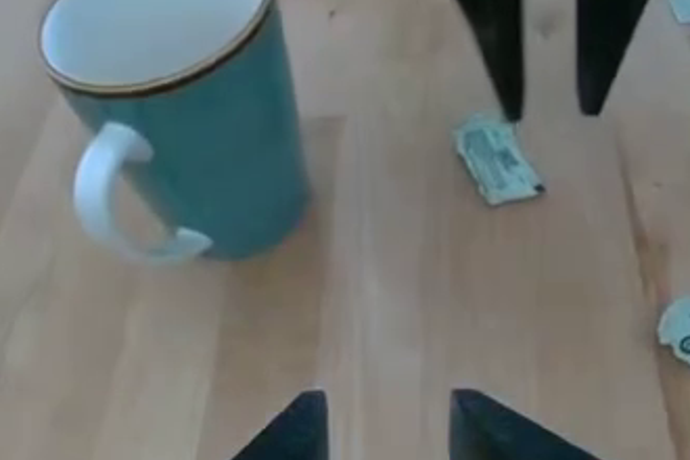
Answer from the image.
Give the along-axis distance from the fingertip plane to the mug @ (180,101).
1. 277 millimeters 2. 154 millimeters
2

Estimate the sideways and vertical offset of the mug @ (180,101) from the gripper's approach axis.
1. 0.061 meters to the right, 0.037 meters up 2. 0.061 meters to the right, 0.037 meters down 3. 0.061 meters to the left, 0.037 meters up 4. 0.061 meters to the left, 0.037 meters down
3

